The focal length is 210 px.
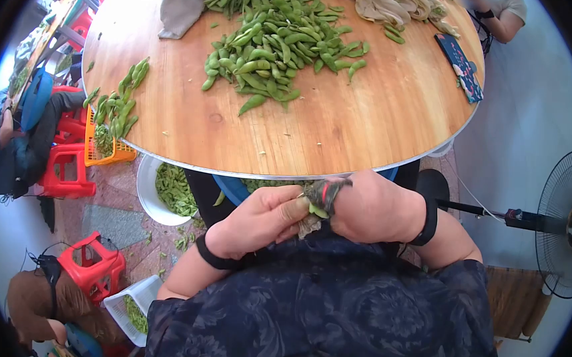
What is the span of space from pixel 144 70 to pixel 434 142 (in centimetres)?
49.5

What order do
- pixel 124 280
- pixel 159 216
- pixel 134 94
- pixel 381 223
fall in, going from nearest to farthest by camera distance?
pixel 381 223
pixel 134 94
pixel 159 216
pixel 124 280

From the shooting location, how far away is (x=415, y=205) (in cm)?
20.2

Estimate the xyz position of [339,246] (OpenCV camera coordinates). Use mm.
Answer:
(83, 106, 300)

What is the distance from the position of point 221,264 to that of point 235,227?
7.2 centimetres

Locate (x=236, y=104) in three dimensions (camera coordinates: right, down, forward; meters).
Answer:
(-0.067, -0.101, 0.258)

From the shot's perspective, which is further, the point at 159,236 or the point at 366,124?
the point at 159,236

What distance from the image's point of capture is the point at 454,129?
272 millimetres

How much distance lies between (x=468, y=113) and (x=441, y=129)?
0.112m

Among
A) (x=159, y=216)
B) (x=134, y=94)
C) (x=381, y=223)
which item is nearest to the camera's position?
(x=381, y=223)

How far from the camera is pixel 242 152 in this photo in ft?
0.850

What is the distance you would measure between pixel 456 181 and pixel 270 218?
1431 mm

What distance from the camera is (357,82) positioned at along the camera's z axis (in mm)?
264

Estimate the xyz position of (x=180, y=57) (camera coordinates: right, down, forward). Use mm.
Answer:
(-168, -196, 252)

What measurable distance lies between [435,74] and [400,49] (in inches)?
3.26

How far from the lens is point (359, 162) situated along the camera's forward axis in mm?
265

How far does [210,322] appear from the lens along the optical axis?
0.165 metres

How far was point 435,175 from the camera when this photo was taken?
1054 millimetres

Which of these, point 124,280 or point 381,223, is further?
point 124,280

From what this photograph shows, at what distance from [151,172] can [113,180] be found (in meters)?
0.646

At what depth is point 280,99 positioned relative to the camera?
0.813 feet

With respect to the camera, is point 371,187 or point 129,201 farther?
point 129,201

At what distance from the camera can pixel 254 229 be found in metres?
0.199
